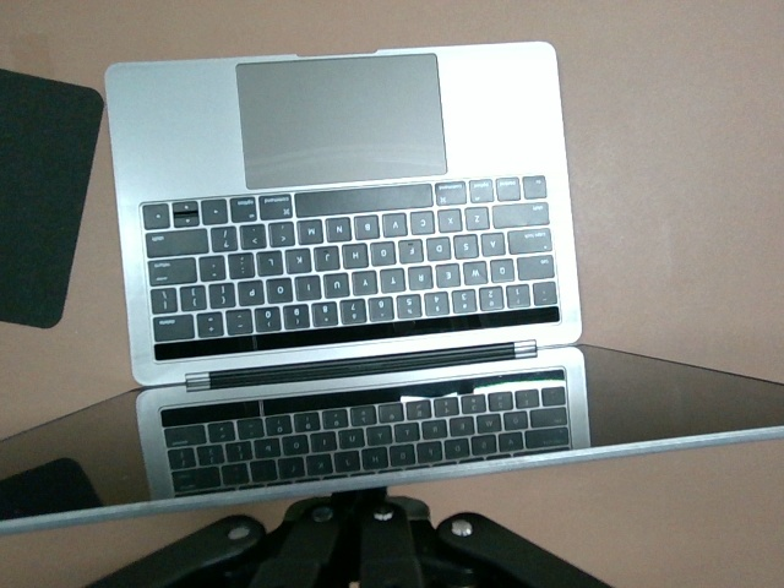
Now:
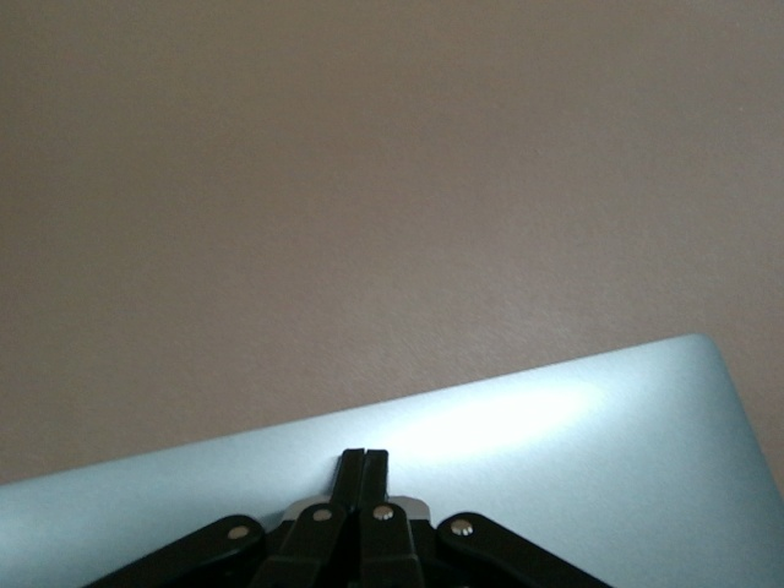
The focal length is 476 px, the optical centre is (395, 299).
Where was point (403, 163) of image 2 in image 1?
out of view
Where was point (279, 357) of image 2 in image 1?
[291, 22]
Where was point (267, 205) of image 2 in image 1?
out of view
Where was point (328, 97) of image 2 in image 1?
out of view
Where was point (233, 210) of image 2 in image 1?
out of view
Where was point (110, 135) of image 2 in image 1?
out of view
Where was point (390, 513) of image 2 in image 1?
on the gripper
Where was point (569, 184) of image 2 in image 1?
out of view
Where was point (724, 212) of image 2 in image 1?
out of view
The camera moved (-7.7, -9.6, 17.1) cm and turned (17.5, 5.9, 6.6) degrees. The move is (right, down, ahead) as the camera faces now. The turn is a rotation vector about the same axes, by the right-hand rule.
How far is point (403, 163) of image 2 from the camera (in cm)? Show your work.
Same point in image 1: out of view, so can't triangulate
Estimated depth: about 21.8 cm
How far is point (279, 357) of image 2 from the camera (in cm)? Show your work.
Same point in image 1: (291, 22)
Lens distortion: small
Corrected for the turn = (291, 22) rotated by (-17.5, -5.9, -6.6) degrees = (232, 201)
Disparity in y = 201 - 357 = -156 px
Pixels from centre = 201 - 299 = -98 px
Depth = (focal length * move down - pixels from centre * move ahead) / disparity = (476 * (-9.6) - (-98) * 17.1) / (-156) = (-4569.6 - (-1675.8)) / (-156) = -2893.8 / (-156) = 18.6 cm
